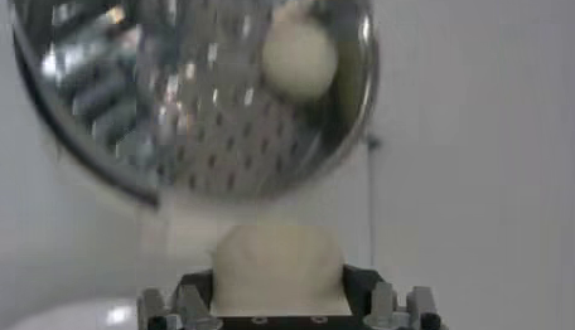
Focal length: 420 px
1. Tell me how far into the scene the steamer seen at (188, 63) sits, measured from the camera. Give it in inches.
14.5 in
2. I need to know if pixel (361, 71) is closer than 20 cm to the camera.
no
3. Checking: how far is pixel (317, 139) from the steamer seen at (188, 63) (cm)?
13.8 cm
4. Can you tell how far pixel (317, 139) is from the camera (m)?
0.402 m
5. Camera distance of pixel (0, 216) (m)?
0.394 m
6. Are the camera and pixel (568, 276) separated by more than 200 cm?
no
